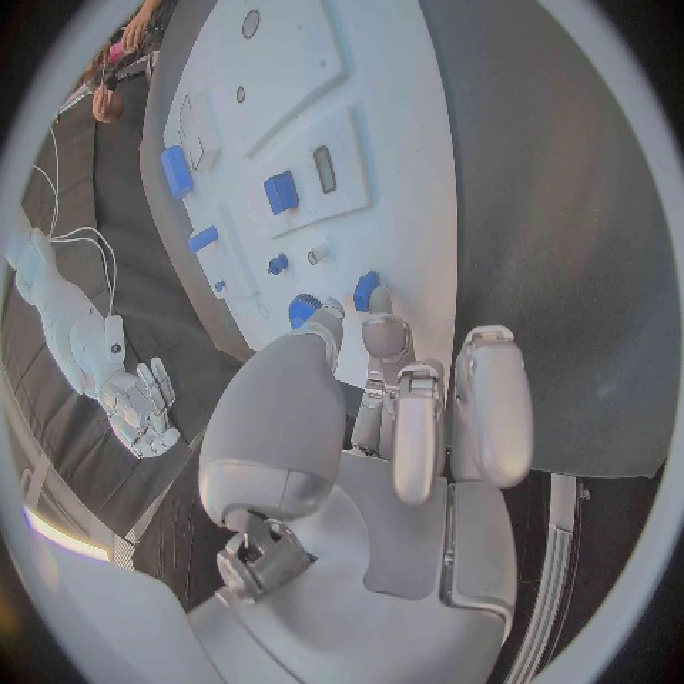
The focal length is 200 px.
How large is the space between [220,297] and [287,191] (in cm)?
26.4

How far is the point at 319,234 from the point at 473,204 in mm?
114

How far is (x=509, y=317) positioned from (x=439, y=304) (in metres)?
0.052

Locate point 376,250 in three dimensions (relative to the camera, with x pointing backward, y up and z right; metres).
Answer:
(-0.129, 0.054, 0.023)

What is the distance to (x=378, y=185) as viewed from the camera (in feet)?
0.338

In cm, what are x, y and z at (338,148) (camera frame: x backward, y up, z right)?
(-9.4, 9.5, -0.4)

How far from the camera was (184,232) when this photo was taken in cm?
31.1

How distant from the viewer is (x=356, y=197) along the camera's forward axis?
0.107 metres

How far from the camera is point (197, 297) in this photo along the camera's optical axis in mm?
481

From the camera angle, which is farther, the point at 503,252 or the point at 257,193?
the point at 257,193

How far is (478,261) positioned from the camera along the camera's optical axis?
100 millimetres

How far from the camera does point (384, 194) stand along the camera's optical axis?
0.105m

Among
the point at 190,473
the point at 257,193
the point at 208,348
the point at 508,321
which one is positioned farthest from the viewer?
the point at 208,348

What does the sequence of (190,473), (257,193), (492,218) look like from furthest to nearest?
(190,473) > (257,193) > (492,218)

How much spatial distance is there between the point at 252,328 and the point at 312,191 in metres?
0.265

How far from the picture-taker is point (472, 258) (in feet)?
0.332

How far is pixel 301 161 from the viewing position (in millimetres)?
109

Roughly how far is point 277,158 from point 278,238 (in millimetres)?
67

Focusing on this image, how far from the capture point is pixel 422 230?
0.105 m

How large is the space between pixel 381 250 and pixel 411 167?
0.164 feet

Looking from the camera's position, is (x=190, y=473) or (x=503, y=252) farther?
(x=190, y=473)

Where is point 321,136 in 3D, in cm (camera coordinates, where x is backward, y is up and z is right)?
(-9.3, 10.5, -1.5)

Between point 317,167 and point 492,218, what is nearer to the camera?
point 492,218
